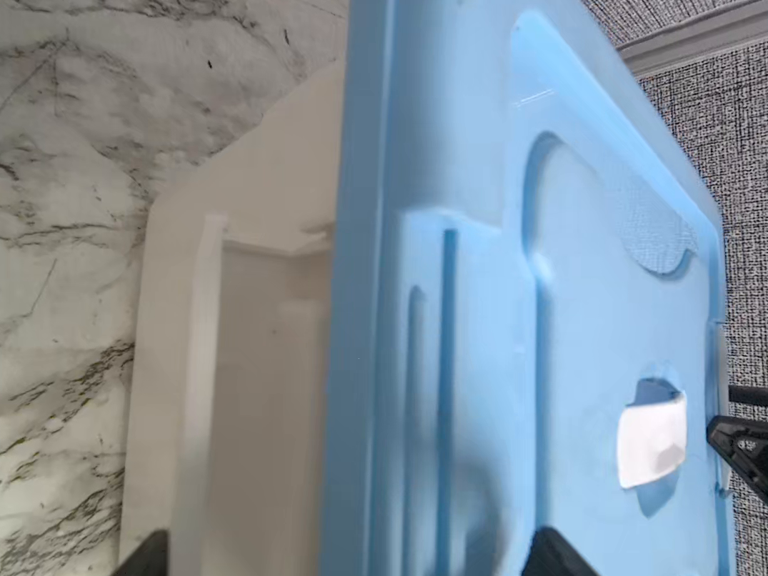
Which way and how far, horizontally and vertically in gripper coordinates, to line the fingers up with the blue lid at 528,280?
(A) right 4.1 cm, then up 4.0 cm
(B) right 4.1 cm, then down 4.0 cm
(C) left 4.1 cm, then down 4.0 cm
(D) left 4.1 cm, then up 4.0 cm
(A) right 4.1 cm, then up 4.0 cm
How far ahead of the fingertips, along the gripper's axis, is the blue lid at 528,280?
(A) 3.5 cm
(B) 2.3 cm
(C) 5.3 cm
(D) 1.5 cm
(A) 3.5 cm
